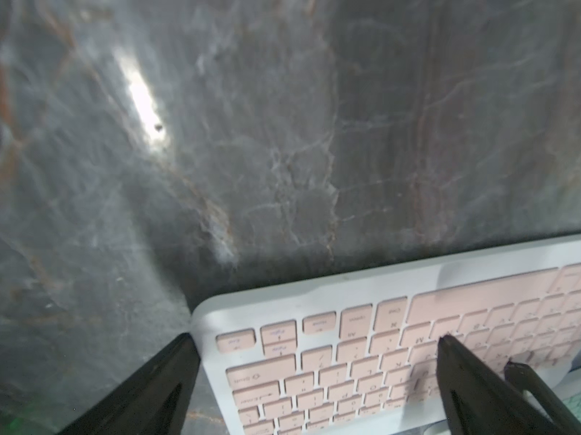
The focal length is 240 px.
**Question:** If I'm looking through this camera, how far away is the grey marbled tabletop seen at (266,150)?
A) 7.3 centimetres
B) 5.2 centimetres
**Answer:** A

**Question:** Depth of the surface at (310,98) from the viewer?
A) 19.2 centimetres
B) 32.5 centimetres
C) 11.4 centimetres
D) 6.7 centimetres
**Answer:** D

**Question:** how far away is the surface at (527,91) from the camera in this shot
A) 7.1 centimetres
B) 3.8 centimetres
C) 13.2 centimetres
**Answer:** A

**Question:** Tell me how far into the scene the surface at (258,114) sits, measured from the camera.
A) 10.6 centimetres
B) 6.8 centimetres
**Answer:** B

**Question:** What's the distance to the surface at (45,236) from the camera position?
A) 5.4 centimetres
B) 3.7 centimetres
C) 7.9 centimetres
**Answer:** C

